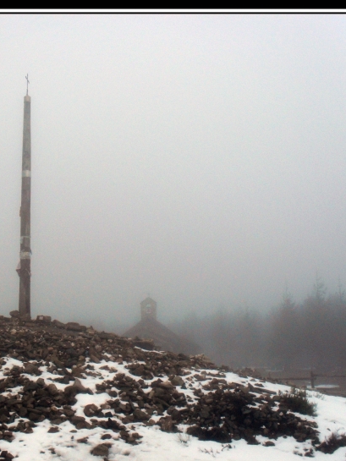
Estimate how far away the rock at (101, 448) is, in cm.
805.1
